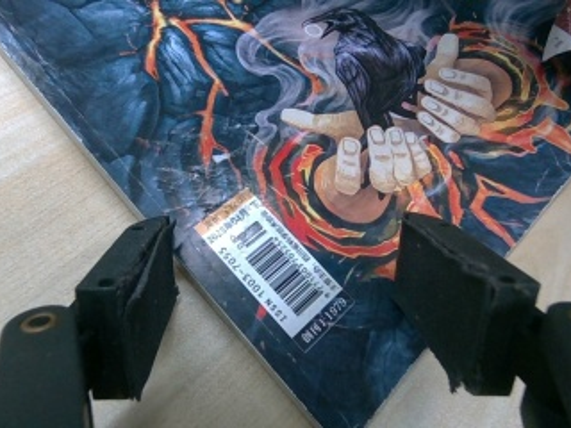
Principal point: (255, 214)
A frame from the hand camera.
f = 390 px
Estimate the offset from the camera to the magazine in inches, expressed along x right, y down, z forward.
(0.4, -1.2, 5.0)
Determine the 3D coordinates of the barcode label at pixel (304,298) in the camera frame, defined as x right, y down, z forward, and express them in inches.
(0.5, 0.9, 4.0)
